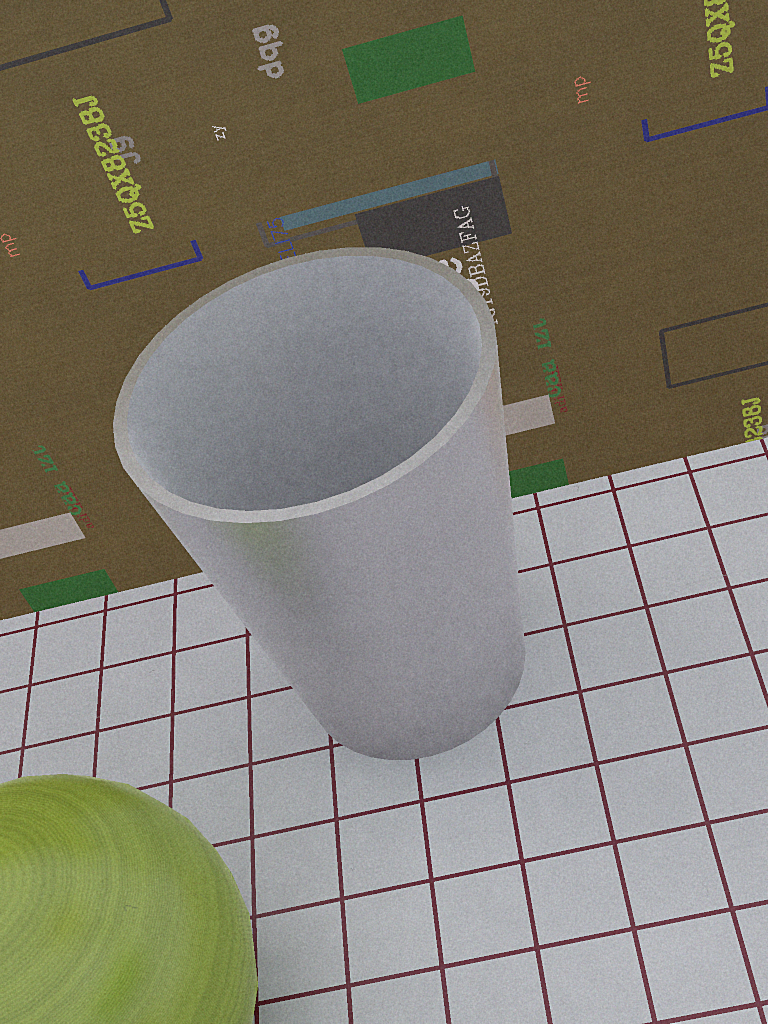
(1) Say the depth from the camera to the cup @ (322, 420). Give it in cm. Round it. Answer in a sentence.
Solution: From the viewpoint of this photo, the cup @ (322, 420) is 34 cm away.
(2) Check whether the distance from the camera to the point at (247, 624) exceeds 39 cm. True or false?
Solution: false
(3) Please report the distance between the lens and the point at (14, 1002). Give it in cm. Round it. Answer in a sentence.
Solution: The camera sees the point at (14, 1002) at a depth of 24 cm.
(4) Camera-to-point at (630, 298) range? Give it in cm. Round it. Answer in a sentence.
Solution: Relative to the camera, the point at (630, 298) sits at a depth of 77 cm.
